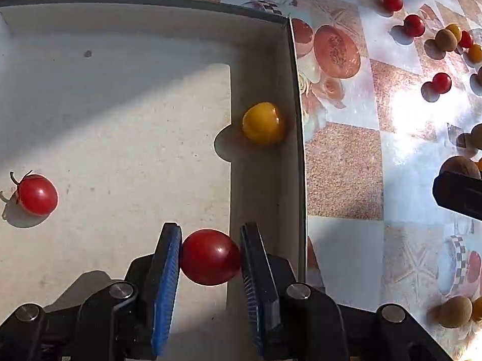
If this photo were flipped left-to-right, would the brown fruit near (478, 133) appear to the left or right of the red tomato near (208, 256)? left
Panning which way, left or right, would carry the brown fruit near (478, 133) out of view before it ever reaches the centre? left
Cutting a taut straight cable from the camera to each object, which object, the red tomato near (208, 256) or the brown fruit near (478, 133), gets the longer cable? the brown fruit
Which side edge of the frame is the white tray near (122, 99) farthest from: right or left? right
Which half of the photo should I crop off to keep the part of the white tray near (122, 99), right or left? right
